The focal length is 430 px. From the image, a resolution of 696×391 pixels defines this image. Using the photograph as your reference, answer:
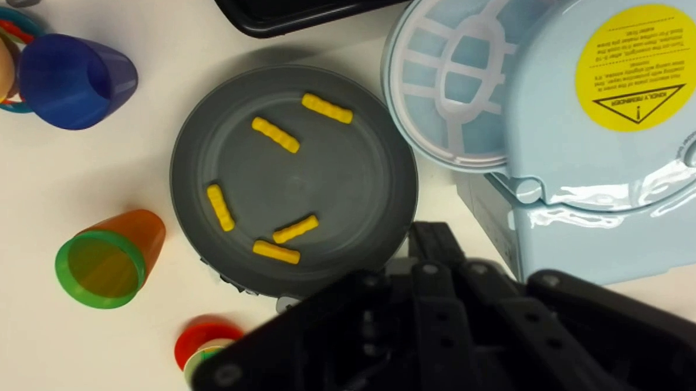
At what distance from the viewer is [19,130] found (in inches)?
17.93

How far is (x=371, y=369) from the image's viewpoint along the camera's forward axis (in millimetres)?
118

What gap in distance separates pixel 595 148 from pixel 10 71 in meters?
0.473

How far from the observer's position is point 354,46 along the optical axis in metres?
0.422

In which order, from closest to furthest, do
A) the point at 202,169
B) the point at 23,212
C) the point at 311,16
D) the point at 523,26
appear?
the point at 523,26 → the point at 311,16 → the point at 202,169 → the point at 23,212

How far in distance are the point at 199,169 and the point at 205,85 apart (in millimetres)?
88

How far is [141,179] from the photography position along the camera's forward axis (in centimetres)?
47.4

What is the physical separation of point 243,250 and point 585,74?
38.3cm

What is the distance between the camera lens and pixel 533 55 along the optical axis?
0.750 ft

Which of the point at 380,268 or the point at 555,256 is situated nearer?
the point at 555,256

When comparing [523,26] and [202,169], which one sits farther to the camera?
[202,169]

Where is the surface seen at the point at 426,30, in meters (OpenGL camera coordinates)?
(0.045, 0.096, -0.250)

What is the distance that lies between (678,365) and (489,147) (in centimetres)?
18.7

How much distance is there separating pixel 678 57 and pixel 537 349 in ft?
0.719

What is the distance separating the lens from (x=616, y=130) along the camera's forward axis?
238 millimetres

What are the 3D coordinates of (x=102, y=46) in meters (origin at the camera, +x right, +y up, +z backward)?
(-0.227, 0.139, -0.398)

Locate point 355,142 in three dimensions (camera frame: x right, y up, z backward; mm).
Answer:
(8, 56, -453)

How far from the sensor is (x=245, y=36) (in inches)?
16.55

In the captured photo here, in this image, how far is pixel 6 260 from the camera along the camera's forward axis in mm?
510

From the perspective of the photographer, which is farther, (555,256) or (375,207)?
(375,207)

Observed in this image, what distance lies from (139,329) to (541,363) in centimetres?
56.8

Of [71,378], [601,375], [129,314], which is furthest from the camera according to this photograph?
[71,378]

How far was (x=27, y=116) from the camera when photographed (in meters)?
0.450
